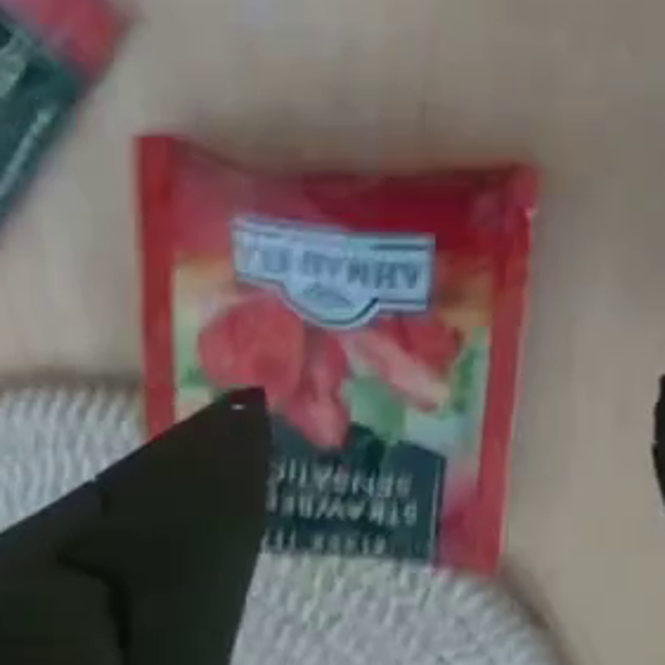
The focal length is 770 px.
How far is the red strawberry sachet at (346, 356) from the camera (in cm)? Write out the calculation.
True size ~ 6.9 cm
Edge pixels: (146, 340), (514, 370)
Apparent size = sqrt((514 - 146)**2 + (370 - 340)**2) = 369 px
Distance = focal length * true size / apparent size = 770 * 6.9 / 369 = 14.4 cm
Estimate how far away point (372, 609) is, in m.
0.17
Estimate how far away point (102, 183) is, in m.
0.14
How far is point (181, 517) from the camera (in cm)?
7.2
